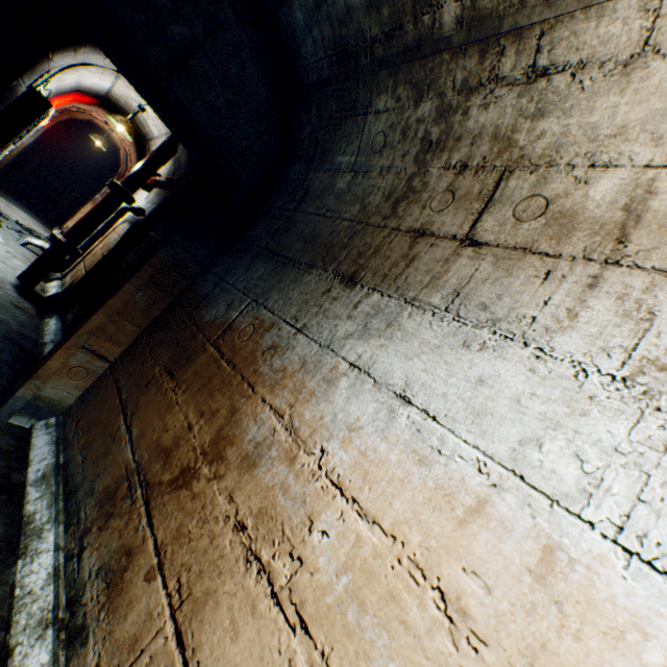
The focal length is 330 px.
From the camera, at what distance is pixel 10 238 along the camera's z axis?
5.82 metres

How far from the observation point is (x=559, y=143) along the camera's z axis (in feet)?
3.92

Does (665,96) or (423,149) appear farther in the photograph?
(423,149)

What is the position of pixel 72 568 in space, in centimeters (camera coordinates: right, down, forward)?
(-111, 100, 141)

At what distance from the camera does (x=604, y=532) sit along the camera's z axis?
69cm

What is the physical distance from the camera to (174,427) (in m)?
1.61

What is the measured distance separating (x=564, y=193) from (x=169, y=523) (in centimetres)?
188

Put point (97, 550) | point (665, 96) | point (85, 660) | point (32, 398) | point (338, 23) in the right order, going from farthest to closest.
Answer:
point (32, 398), point (338, 23), point (97, 550), point (85, 660), point (665, 96)

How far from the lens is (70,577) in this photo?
1.39 m

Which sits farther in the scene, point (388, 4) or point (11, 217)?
point (11, 217)

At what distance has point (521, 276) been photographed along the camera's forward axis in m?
1.11

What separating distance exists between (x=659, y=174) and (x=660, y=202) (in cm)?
9

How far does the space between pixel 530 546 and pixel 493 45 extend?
5.69 feet

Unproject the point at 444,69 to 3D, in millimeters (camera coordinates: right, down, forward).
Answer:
(503, -1198, 1512)

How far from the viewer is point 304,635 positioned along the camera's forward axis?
0.85 metres

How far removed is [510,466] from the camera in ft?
2.73

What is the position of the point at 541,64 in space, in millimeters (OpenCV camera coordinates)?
(762, -987, 1222)

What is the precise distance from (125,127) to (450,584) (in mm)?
6758

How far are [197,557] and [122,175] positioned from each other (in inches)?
445

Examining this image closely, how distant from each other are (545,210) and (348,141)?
1.34 m

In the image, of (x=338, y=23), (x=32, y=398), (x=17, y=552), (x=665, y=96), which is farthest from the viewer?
(x=32, y=398)

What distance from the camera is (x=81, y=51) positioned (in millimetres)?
3789

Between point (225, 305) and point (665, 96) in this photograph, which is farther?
point (225, 305)
